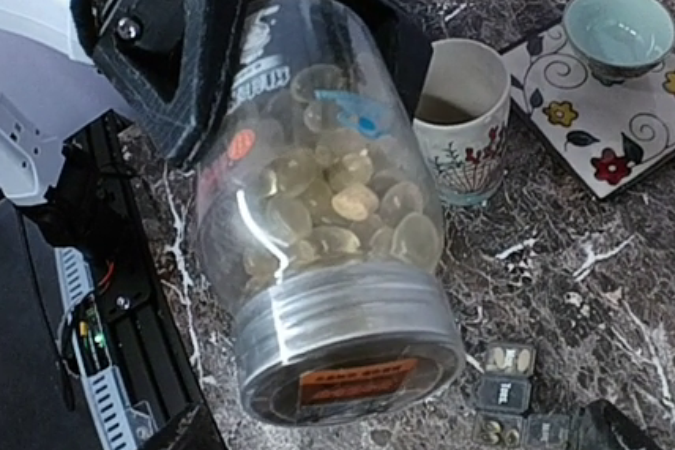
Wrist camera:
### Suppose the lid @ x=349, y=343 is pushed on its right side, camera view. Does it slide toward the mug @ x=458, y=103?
no

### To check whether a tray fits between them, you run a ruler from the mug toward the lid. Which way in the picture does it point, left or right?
left

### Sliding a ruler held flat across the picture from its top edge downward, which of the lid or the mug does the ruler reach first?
the mug

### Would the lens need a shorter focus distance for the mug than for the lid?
no

